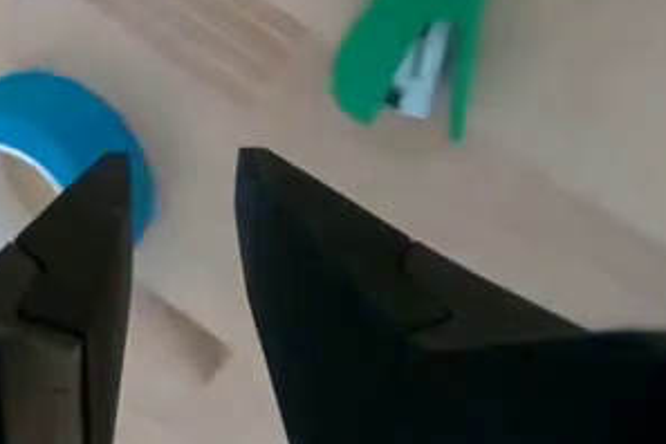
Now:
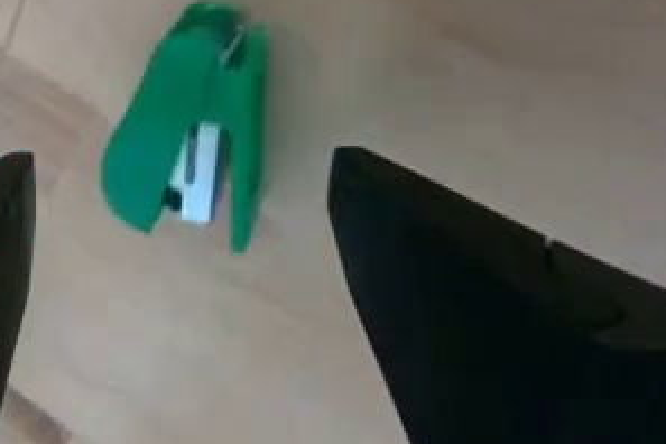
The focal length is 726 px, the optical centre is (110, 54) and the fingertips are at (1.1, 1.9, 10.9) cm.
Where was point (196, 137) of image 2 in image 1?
[425, 36]
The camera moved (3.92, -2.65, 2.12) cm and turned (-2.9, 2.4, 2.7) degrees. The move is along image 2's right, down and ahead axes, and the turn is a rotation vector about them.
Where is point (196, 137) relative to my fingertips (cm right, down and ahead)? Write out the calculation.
Same point in image 1: (425, 36)
Lens distortion: small
Without the rotation = (425, 36) rotated by (2.9, -2.4, -2.7) degrees = (388, -14)
Parallax in x = 388 - 196 = 192 px
Pixels from centre = 388 - 110 = 278 px
Depth = (focal length × move right - pixels from centre × move ahead) / parallax = (726 × 3.92 - 278 × 2.12) / 192 = (2845.92 - 589.36) / 192 = 2256.56 / 192 = 11.8 cm
Right of the camera = (x - centre x) × depth / focal length = (196 - 110) × 11.8 / 726 = 1.4 cm
Down from the camera = (y - centre y) × depth / focal length = (137 - 54) × 11.8 / 726 = 1.3 cm
Offset = (right, down, depth) - fingertips = (1.4, 1.3, 11.8) - (1.1, 1.9, 10.9) = (0.3, -0.6, 0.9) cm
Is that point where the fingertips would close? maybe
